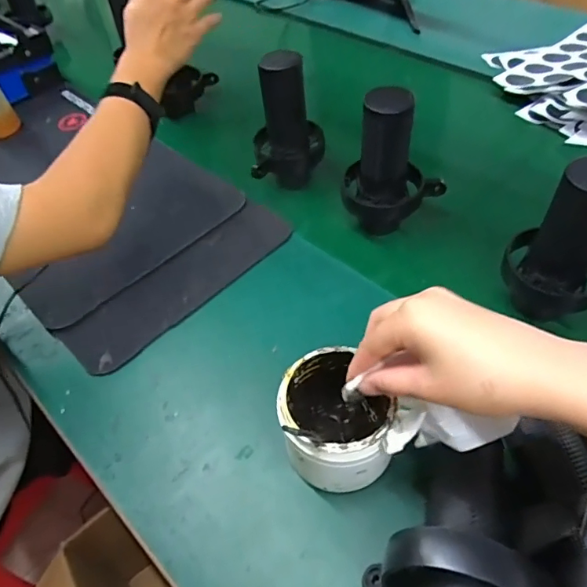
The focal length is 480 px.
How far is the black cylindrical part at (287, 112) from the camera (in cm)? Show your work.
Edges: (294, 51), (286, 189)
Actual size ≈ 18.0 cm
Size in the image = √((294 - 286)² + (189 - 51)²) = 138 px
Distance from the camera = focal length · actual size / size in the image = 480 · 18.0 / 138 = 62.6 cm
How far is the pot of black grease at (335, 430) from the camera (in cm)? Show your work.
Edges: (336, 346), (336, 493)
Actual size ≈ 12.5 cm
Size in the image = 493 - 346 = 147 px
Distance from the camera = focal length · actual size / size in the image = 480 · 12.5 / 147 = 40.8 cm
